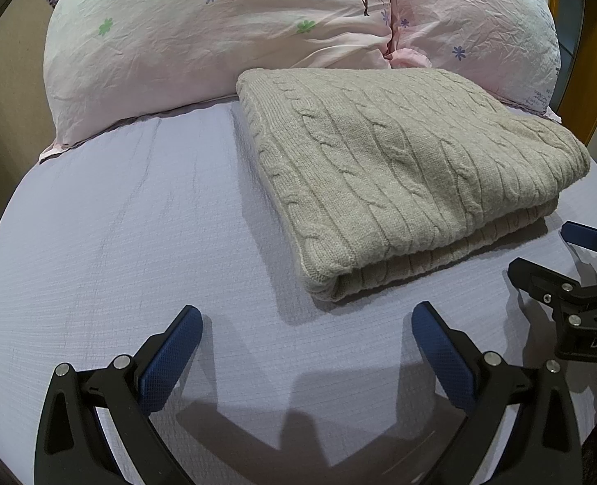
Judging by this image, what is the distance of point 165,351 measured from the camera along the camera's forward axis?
0.200 feet

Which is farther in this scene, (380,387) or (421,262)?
(421,262)

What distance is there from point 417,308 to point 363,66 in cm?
27.7

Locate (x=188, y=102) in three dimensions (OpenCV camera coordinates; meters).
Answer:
(-0.127, -0.157, 0.230)

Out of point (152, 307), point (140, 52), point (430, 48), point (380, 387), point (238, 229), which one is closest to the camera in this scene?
point (380, 387)

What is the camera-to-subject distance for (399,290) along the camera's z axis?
0.10 meters

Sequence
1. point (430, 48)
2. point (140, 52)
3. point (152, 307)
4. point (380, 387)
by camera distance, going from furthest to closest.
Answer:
point (430, 48), point (140, 52), point (152, 307), point (380, 387)

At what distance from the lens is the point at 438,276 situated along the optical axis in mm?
101

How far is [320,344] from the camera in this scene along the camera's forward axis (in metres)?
0.09

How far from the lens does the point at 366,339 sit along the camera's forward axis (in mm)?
86

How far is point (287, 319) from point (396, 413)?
0.06m

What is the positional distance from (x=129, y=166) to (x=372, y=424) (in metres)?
0.23

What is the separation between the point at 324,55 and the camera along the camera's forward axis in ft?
0.72

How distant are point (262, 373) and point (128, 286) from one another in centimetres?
7.8

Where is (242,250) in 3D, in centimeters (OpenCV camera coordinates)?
(-2.6, 0.4, 11.2)

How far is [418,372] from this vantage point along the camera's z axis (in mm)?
77

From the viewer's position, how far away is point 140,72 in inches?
7.15

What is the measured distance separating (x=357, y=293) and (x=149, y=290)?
9.4 centimetres

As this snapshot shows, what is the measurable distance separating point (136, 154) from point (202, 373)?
192 millimetres

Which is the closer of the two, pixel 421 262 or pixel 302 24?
pixel 421 262

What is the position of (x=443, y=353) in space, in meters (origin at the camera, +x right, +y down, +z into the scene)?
(0.044, 0.035, 0.062)

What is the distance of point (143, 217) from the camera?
5.05 inches

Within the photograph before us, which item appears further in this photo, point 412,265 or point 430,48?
point 430,48
